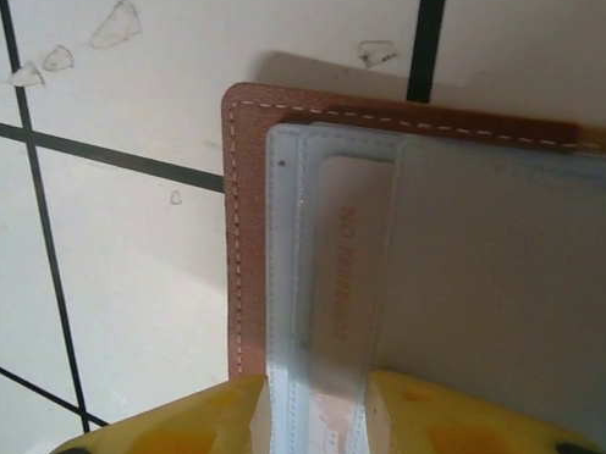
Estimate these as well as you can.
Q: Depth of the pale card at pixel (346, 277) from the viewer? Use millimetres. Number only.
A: 85
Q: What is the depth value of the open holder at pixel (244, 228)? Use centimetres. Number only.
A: 9.4
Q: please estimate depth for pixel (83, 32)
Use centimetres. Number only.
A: 10.5
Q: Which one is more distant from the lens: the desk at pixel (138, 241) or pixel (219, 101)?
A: desk at pixel (138, 241)
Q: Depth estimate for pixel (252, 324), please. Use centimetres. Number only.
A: 10.3
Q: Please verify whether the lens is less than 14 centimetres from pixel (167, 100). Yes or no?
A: Yes.
